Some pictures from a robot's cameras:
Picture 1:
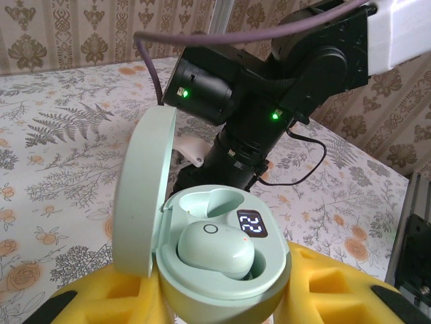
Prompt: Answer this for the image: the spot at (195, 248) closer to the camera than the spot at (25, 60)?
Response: yep

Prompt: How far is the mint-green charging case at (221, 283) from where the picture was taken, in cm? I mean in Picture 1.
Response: Roughly 6.4 cm from the viewpoint.

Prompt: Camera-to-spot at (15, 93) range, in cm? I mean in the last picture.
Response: Depth: 45.7 cm.

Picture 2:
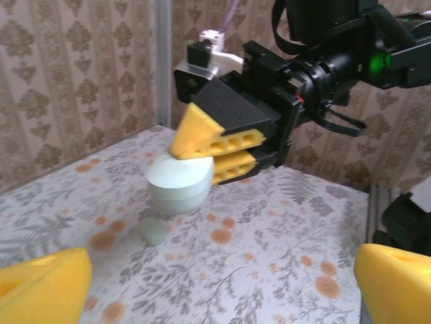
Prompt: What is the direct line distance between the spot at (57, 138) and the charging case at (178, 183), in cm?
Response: About 64.9 cm.

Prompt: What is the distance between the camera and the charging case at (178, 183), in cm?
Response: 15.6 cm.

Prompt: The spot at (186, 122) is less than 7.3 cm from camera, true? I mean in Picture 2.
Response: nope

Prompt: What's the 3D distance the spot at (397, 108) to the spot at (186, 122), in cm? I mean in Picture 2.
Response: Around 64.6 cm, point to point.

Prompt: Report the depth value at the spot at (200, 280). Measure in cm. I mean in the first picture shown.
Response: Around 6.5 cm.

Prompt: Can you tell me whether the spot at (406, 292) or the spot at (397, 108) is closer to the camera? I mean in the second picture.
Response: The spot at (406, 292) is closer.

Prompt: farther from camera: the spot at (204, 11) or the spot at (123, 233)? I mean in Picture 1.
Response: My answer is the spot at (204, 11).

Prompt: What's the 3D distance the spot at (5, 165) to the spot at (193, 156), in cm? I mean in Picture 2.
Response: Approximately 61.2 cm.

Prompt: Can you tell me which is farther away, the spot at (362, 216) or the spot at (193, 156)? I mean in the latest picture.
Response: The spot at (362, 216) is farther.

